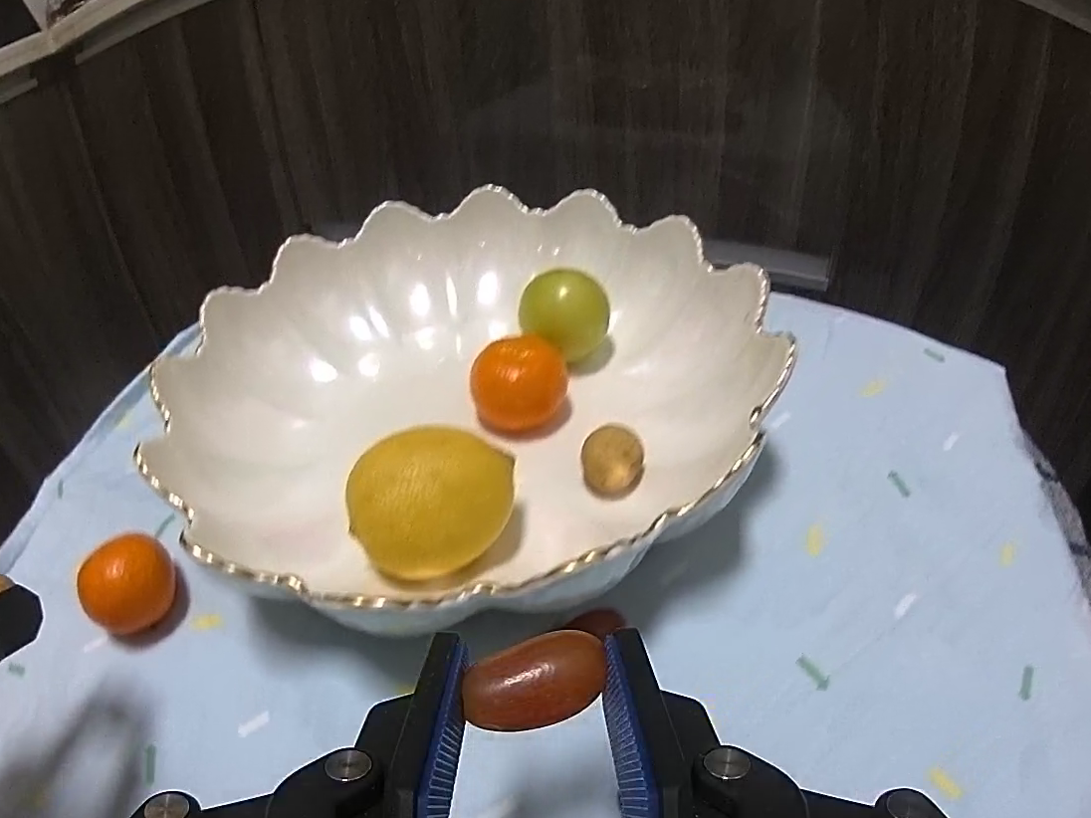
With the small tan fruit at (611, 458) as the reference, the lemon lies to the left in the picture.
The small tan fruit at (611, 458) lies, in relation to the white scalloped bowl at (287, 359), on the right side of it in the image.
Carrying the orange at (124, 582) to the small tan fruit at (611, 458) means a horizontal move to the right in the frame.
